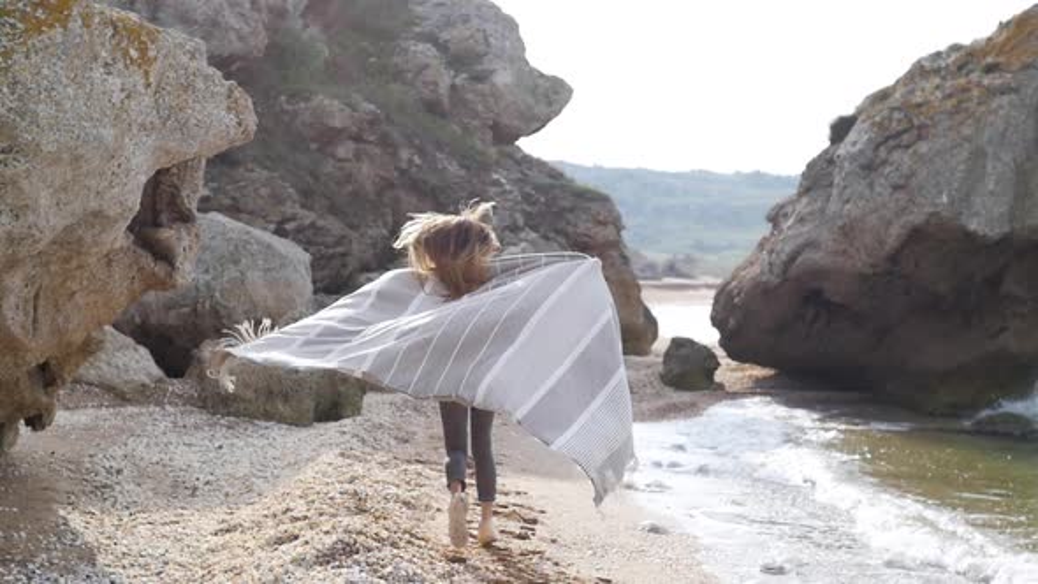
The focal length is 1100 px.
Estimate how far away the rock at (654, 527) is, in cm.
768.4
